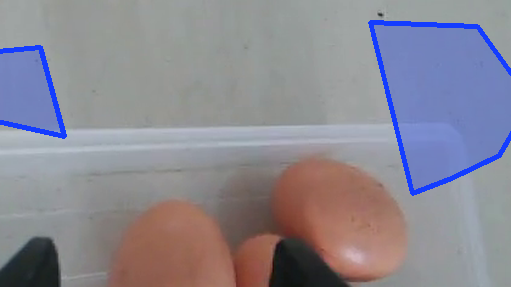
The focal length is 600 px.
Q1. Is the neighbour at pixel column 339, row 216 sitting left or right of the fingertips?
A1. Right

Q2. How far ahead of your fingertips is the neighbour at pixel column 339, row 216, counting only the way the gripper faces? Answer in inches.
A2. 3.4 inches

